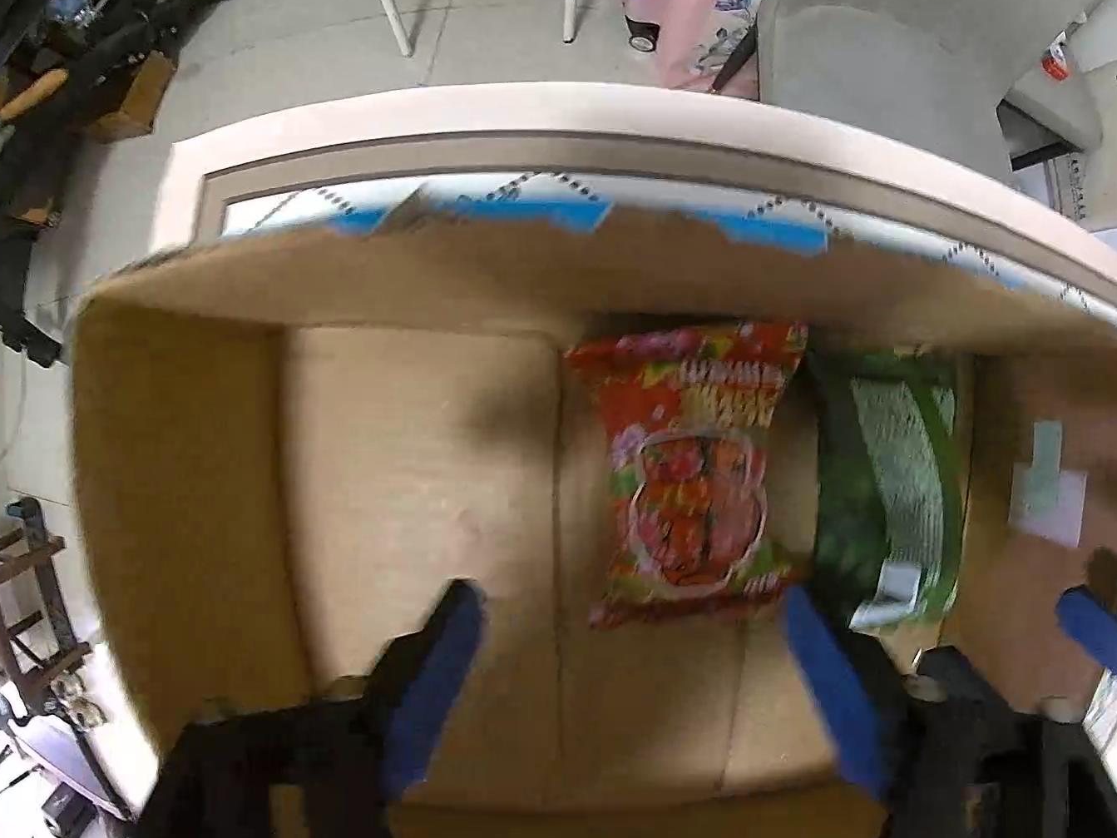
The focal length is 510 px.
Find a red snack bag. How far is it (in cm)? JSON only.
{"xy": [685, 402], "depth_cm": 16.8}
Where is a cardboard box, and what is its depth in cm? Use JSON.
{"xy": [316, 424], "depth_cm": 17.4}
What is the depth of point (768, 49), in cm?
46.1
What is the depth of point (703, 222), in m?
0.079
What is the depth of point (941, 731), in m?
0.061
